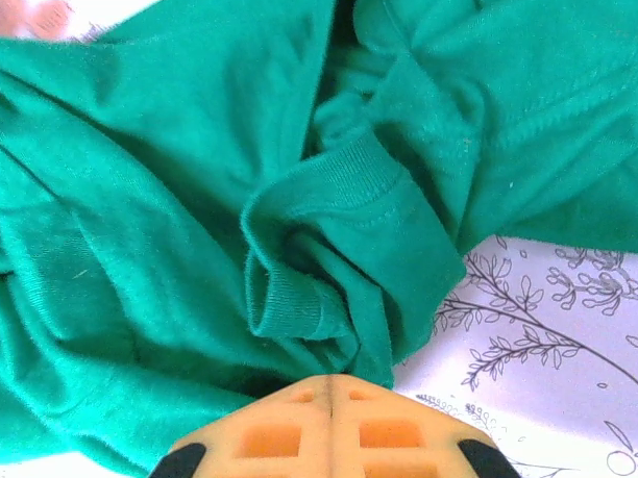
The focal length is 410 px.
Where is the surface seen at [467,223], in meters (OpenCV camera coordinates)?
(0.053, -0.006, 0.144)

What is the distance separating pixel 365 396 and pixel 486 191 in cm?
9.2

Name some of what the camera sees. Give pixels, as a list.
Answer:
- ribbed band (343, 189)

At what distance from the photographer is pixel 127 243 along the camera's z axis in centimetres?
13.6

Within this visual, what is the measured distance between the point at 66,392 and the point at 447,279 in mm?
130

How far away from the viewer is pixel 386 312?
13.2 cm

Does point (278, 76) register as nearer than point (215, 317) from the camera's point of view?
No

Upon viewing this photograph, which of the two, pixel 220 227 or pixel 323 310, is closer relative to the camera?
pixel 323 310

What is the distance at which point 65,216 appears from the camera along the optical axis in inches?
5.54

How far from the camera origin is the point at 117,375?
0.423ft

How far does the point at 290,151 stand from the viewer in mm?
151

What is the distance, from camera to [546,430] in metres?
0.142

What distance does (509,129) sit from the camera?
137 millimetres

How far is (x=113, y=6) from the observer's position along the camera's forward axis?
229mm

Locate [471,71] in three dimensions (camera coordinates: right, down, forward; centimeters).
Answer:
(5.3, -5.8, 13.9)

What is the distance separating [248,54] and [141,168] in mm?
59

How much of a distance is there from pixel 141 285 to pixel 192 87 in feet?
0.247
